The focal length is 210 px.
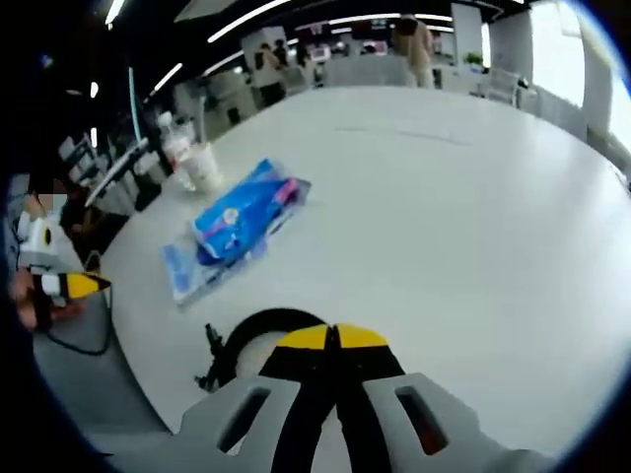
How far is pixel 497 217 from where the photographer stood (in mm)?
186

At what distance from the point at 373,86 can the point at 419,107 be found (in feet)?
1.412

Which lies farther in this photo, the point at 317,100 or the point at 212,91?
the point at 212,91

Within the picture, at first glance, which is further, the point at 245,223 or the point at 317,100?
the point at 317,100

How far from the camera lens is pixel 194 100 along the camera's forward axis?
3.042m

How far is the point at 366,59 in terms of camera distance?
78.4cm

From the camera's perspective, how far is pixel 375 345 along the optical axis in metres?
0.080

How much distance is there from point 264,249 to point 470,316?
0.211 metres

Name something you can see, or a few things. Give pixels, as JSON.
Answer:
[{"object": "cable", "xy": [242, 340]}]

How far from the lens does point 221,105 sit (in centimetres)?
338.0

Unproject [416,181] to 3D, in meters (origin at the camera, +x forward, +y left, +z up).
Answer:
(0.252, -0.121, 0.065)

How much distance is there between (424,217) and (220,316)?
0.234 meters

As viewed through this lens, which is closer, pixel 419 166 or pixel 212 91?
pixel 419 166

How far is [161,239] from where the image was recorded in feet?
0.926

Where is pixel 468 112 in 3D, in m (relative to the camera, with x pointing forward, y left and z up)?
(0.431, -0.421, 0.347)

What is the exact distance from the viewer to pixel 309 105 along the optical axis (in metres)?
0.634

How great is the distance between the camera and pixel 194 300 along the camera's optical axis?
0.190 metres

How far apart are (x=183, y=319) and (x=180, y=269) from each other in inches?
2.41
